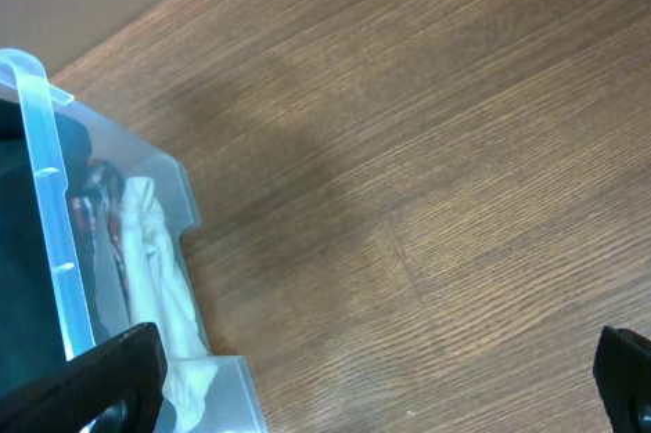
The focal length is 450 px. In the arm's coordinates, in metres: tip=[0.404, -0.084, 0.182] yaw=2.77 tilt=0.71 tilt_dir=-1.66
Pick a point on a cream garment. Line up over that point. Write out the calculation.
Cream garment: at (162, 306)
Spot straight below the gripper: (464, 315)
Offset right in the image ≈ -0.183 m
Offset up in the image ≈ 0.003 m
Image right, in the arm's axes = (cos(yaw), sin(yaw)) = (cos(2.77), sin(2.77)) = (-0.932, 0.363)
Image up, in the arm's axes = (-sin(yaw), cos(yaw)) = (-0.363, -0.932)
Move = offset right * image right + offset up * image up = -0.183 * (-0.932, 0.363) + 0.003 * (-0.363, -0.932) = (0.169, -0.069) m
Target = tip + move = (0.404, -0.084) + (0.169, -0.069) = (0.573, -0.153) m
Distance to move = sqrt(0.169^2 + (-0.069)^2) = 0.183 m
Lined up before the move (within 0.02 m)? 0.183 >= 0.02, so no
